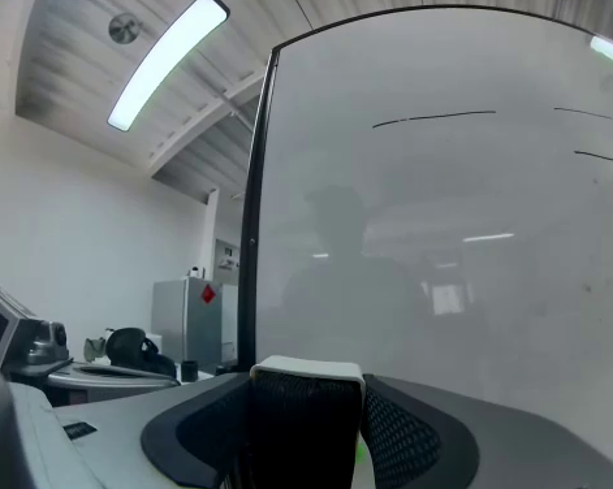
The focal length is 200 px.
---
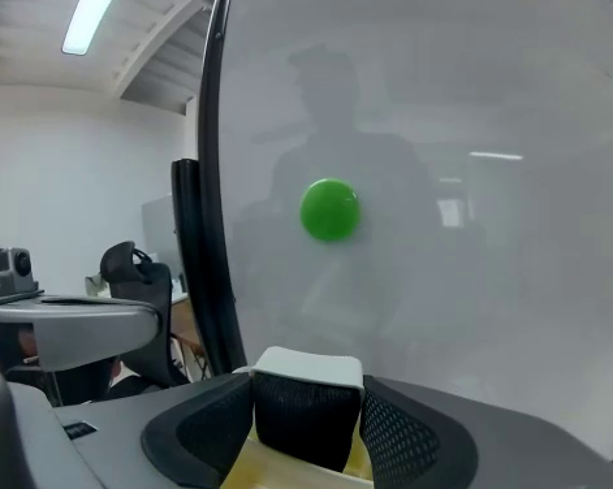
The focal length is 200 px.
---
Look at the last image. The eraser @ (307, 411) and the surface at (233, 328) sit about 0.093 m from each other.
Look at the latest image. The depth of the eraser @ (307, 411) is 0.066 m.
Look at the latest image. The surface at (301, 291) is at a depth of 0.114 m.
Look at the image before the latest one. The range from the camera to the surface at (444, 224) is 0.124 m.
